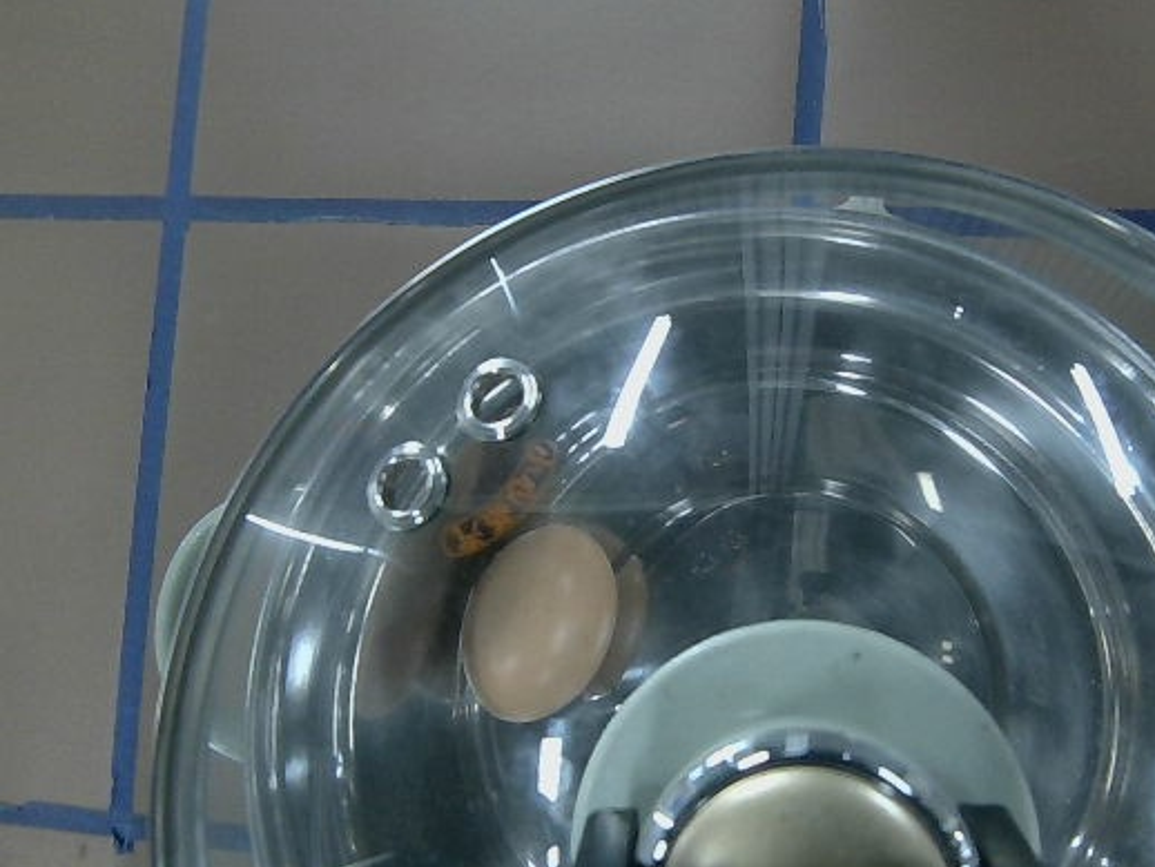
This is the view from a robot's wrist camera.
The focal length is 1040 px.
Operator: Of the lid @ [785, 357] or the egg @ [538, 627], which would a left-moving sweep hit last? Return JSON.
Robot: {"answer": "the egg"}
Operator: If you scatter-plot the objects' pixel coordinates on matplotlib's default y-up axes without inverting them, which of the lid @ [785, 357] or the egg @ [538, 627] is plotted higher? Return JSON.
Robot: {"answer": "the egg"}
